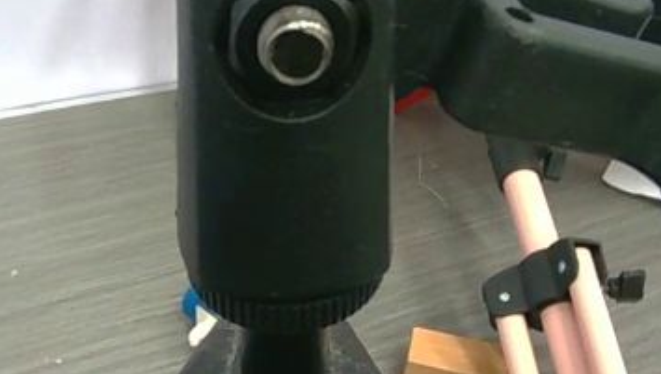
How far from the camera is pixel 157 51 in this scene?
0.626m

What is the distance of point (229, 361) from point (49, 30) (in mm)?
520

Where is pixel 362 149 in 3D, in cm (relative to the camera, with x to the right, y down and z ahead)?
(0.3, -0.4, 8.3)

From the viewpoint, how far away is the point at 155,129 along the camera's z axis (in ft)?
1.865

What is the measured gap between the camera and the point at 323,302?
0.088 metres

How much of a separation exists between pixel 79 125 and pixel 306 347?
501 millimetres

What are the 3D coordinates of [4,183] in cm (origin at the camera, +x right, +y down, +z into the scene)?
(-21.0, -0.2, 50.9)

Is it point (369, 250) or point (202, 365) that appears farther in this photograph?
point (202, 365)

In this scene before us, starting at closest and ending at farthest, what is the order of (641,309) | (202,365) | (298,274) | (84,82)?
(298,274) → (202,365) → (641,309) → (84,82)

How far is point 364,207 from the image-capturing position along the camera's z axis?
8.5 cm

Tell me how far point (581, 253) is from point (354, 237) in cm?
30.3

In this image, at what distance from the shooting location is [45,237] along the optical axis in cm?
47.5

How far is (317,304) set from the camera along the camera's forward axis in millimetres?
88

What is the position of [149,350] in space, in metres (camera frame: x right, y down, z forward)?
(-0.095, 0.087, 0.417)

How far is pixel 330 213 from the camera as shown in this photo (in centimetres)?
8.4

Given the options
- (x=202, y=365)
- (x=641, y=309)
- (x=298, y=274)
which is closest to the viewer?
(x=298, y=274)

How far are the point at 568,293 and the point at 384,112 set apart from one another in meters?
0.302

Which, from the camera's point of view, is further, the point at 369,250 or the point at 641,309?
the point at 641,309

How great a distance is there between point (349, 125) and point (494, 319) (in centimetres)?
31.8

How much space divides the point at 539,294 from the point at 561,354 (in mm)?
29

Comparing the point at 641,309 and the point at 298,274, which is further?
the point at 641,309

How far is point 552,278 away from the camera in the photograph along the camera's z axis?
36.9 centimetres

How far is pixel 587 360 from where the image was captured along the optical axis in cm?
33.7
